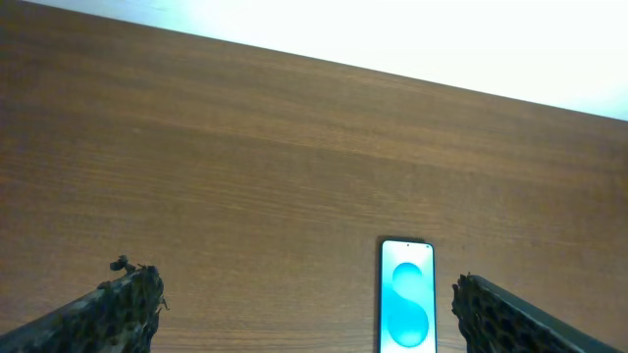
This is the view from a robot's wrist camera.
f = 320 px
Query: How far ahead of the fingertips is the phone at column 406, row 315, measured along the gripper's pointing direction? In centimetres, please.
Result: 21.8
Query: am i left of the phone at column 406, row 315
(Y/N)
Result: Y
